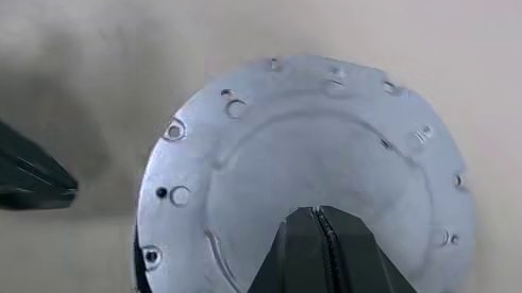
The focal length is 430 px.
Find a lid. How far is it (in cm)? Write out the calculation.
Pixel: (304, 195)
Endpoints: (137, 239), (464, 165)
Size in pixels = sqrt((464 - 137)^2 + (239 - 165)^2) = 335 px
Actual size: about 8.6 cm
Distance = focal length * actual size / size in pixels = 430 * 8.6 / 335 = 11.0 cm
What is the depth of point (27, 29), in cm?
18.6
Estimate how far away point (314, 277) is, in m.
0.067
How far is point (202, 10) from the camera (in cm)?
20.3
